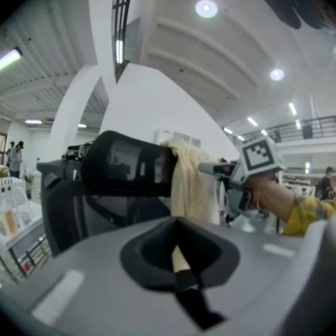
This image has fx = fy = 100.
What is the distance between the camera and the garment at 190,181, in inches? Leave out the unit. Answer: 10.8
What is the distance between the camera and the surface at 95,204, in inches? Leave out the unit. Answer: 21.6
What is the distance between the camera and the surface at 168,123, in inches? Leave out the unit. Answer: 82.4
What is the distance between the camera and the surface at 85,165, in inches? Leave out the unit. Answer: 6.7
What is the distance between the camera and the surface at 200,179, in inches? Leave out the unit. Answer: 10.9
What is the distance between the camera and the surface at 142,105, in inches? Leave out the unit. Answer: 75.4
